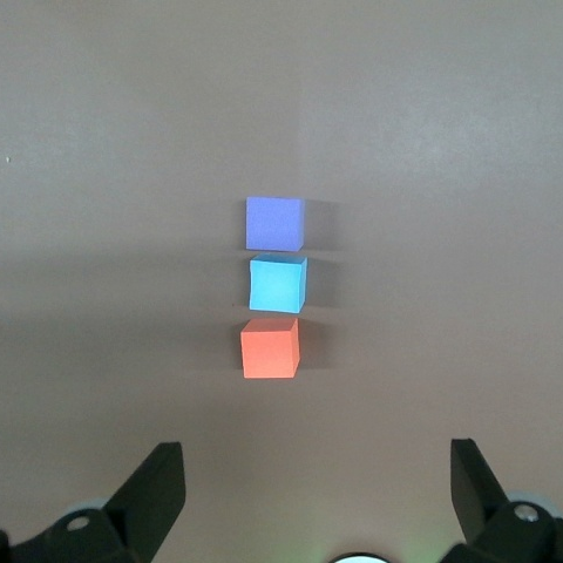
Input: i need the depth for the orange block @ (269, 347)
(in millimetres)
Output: About 557 mm.
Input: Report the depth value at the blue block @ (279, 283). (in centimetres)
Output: About 54.0 cm.
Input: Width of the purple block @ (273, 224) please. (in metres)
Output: About 0.068 m.
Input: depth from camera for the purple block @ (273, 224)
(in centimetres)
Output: About 52.1 cm.
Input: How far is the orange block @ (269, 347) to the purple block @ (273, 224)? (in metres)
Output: About 0.151 m.
